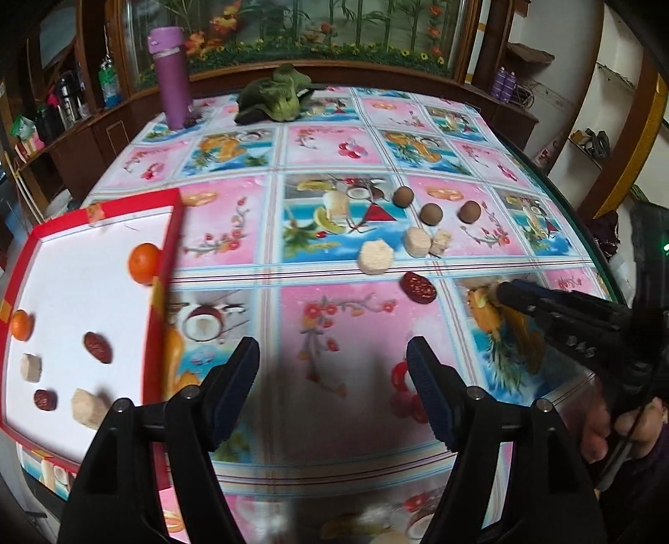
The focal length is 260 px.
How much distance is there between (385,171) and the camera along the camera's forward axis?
285mm

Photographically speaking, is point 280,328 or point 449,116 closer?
point 280,328

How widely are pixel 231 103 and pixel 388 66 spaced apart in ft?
3.194

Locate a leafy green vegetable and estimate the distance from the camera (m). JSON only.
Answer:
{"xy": [276, 98], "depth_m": 0.319}

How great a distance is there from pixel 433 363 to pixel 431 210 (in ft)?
0.580

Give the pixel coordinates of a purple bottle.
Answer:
[171,80]

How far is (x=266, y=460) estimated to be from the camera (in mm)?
118

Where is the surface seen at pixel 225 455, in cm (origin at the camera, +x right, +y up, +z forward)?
(-6.3, -10.7, 11.6)

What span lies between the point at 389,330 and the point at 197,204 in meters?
0.224

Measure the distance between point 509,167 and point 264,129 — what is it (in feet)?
1.417

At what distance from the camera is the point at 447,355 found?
16.4 centimetres

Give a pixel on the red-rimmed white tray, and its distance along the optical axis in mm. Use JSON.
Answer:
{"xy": [167, 251], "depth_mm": 175}

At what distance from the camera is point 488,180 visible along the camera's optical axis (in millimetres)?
313

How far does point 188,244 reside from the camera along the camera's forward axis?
20.6 cm

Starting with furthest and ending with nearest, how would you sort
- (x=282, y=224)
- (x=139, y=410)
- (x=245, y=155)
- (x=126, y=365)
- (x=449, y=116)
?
(x=449, y=116), (x=245, y=155), (x=282, y=224), (x=126, y=365), (x=139, y=410)

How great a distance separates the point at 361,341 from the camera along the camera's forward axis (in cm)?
16.8

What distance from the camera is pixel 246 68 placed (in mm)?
821

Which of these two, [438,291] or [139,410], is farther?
[438,291]

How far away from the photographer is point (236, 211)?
0.232 m

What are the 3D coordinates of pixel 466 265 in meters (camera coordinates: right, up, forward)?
(0.124, 0.010, 0.213)
